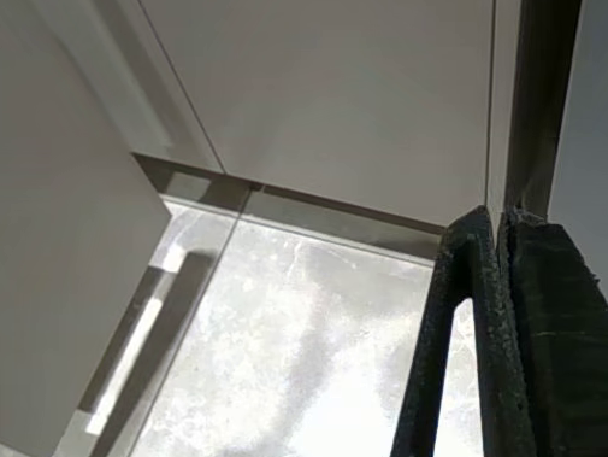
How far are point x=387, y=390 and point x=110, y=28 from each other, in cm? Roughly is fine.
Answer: 48 centimetres
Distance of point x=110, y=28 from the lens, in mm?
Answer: 771 millimetres
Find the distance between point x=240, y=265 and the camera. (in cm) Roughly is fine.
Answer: 100 centimetres
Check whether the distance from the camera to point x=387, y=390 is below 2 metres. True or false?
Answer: true
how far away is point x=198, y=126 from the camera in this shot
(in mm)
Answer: 872 millimetres
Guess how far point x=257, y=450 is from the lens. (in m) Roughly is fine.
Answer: 0.89 metres
